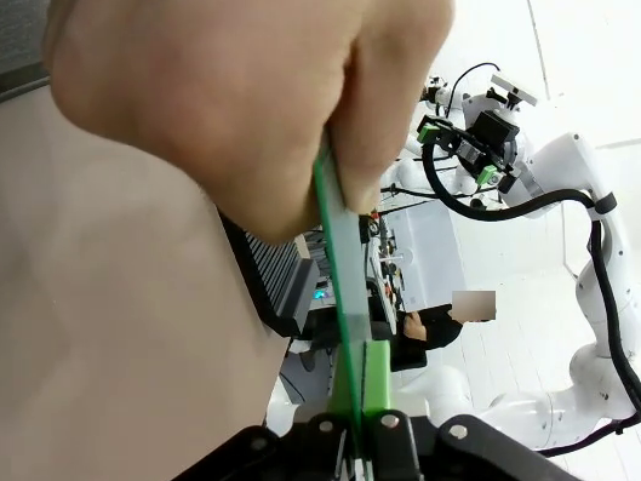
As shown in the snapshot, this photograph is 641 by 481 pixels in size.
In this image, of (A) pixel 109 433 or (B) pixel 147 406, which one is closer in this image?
(A) pixel 109 433

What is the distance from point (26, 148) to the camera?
0.245 m

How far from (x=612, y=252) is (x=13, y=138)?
78.7 centimetres

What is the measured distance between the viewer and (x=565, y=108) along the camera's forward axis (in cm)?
362.4

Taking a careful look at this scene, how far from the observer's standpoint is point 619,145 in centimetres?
366.8

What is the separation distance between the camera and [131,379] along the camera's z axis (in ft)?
1.022

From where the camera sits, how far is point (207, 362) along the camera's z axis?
16.93 inches

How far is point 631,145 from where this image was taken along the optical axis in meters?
3.635

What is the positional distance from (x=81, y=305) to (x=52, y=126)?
13.2 centimetres

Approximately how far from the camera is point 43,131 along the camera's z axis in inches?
10.32

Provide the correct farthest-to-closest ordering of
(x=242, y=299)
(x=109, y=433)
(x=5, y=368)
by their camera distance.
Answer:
(x=242, y=299) → (x=109, y=433) → (x=5, y=368)

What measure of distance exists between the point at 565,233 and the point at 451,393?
4396 millimetres

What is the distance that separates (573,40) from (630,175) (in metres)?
1.541

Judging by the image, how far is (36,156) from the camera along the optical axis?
254mm

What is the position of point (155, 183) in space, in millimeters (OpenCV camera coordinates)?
(-158, -55, 400)

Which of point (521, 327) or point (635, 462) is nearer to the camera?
point (635, 462)

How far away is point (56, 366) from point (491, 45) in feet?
13.494

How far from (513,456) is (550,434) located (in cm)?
75.5

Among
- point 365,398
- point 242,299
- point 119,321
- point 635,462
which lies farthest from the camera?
point 635,462

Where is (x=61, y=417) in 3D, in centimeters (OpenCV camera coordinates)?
(-16.6, 11.2, 23.1)

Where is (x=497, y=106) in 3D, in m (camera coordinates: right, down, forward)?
(0.259, -0.198, 0.589)

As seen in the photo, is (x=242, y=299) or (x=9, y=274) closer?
(x=9, y=274)

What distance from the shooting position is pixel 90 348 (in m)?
0.277
